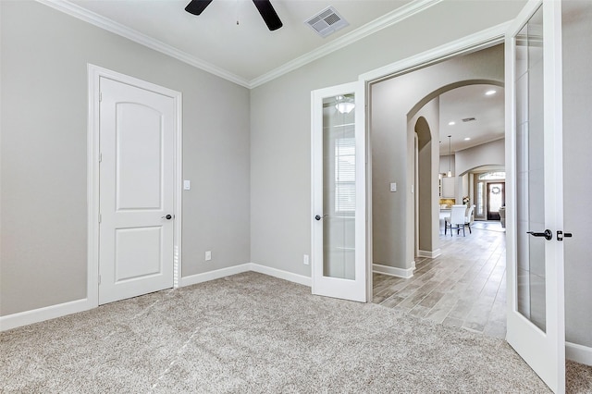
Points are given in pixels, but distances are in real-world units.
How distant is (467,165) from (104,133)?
1360 cm

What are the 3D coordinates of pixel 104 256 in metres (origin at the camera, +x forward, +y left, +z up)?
(2.90, 2.01, -0.63)

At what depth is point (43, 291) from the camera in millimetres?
2521

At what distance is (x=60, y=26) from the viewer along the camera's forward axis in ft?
8.62

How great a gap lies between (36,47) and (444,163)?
14944 millimetres

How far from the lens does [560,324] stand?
1.53 m

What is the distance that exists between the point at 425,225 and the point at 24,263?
5.71 metres

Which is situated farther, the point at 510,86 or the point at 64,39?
the point at 64,39

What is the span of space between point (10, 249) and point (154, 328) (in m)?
1.42

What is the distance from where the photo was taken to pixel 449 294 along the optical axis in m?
3.24

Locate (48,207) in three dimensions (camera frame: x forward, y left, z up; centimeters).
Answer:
(255, 229, -10)

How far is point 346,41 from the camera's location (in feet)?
10.4

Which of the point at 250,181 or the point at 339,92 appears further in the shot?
the point at 250,181

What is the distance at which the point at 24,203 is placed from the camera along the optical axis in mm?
2428

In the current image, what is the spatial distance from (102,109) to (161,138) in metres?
0.65

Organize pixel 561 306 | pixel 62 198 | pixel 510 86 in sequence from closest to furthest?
pixel 561 306 → pixel 510 86 → pixel 62 198

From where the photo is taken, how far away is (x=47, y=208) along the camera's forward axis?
2547 millimetres

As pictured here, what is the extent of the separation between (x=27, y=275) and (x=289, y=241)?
8.79 ft

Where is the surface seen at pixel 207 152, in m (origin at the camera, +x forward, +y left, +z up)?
(3.84, 1.23, 0.62)

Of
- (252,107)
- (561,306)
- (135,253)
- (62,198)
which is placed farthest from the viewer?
(252,107)

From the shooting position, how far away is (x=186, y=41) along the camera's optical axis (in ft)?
10.6

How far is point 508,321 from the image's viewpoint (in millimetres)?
2104
